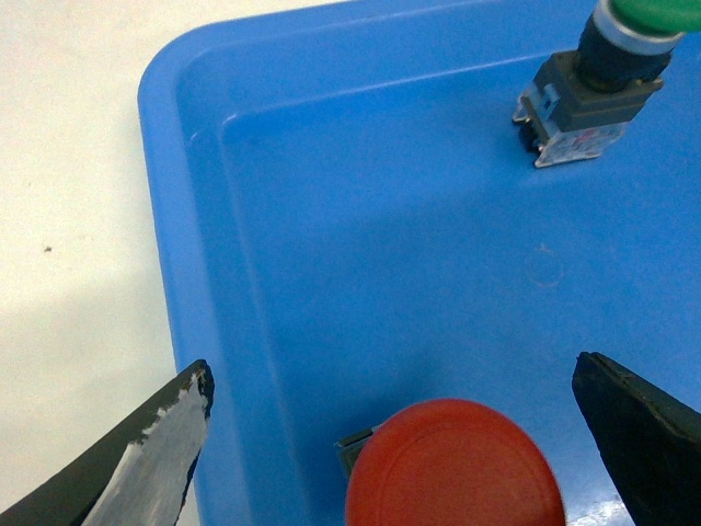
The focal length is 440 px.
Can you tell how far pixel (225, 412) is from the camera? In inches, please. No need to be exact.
Approx. 5 inches

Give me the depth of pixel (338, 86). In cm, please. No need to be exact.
Approx. 20 centimeters

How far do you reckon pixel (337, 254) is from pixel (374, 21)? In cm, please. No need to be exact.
Approx. 10 centimeters

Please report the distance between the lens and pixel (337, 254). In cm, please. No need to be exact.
Approx. 17 centimeters

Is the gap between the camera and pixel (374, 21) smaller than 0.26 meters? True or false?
True

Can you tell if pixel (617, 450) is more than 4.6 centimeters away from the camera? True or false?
True

